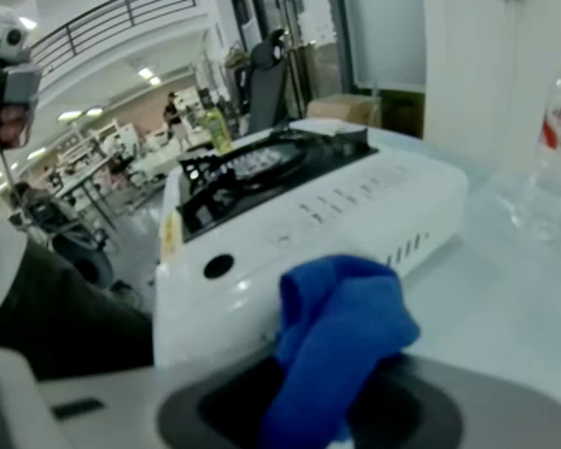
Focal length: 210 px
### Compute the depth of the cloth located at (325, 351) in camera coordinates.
6.7cm.

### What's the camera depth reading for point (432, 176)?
14.6cm.

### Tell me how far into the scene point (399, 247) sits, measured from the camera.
13.0cm.

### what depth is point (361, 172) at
17.5cm.

